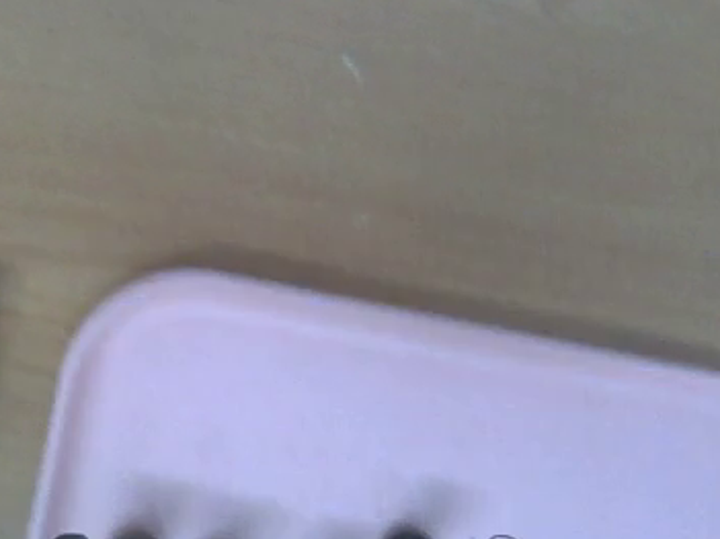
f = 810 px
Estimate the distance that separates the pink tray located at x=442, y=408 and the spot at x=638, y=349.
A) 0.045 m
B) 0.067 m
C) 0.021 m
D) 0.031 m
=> B
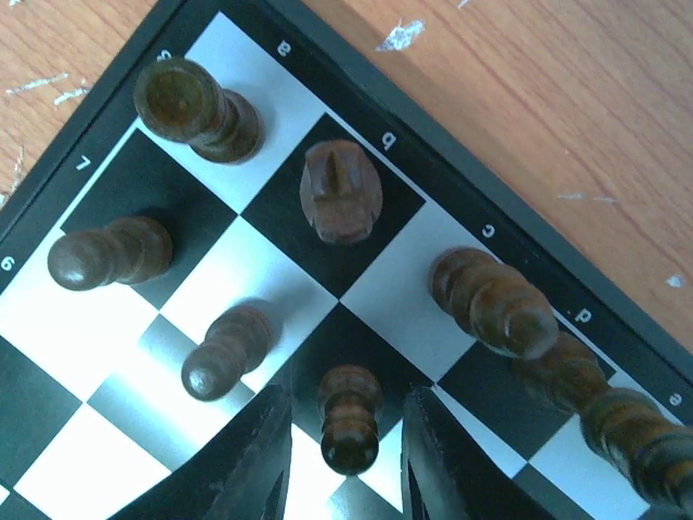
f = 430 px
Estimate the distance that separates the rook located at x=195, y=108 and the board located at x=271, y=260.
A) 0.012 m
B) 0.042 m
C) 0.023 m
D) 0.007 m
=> B
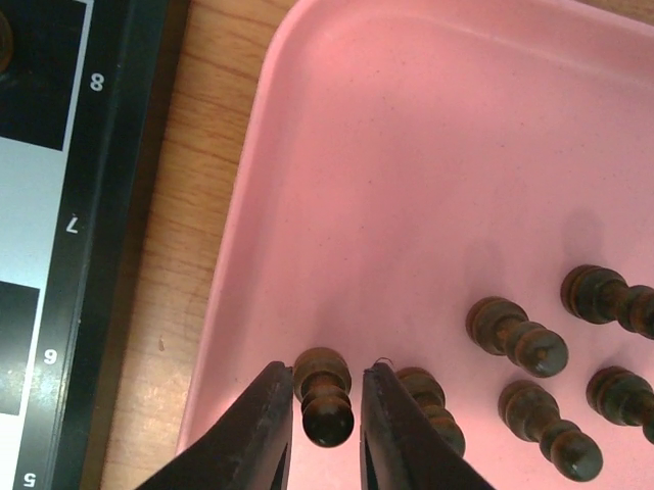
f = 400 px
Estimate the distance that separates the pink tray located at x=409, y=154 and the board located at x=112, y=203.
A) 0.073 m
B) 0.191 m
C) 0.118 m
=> A
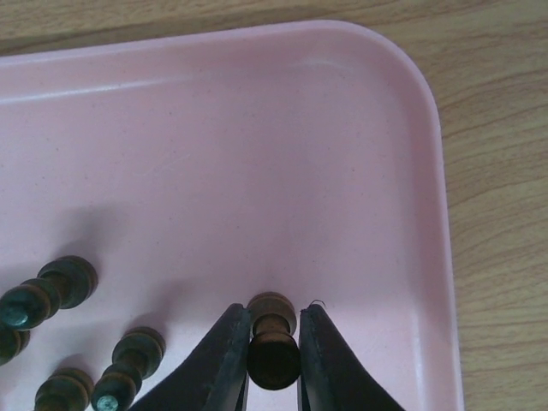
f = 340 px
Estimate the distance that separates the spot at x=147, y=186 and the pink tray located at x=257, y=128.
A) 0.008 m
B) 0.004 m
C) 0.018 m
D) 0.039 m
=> D
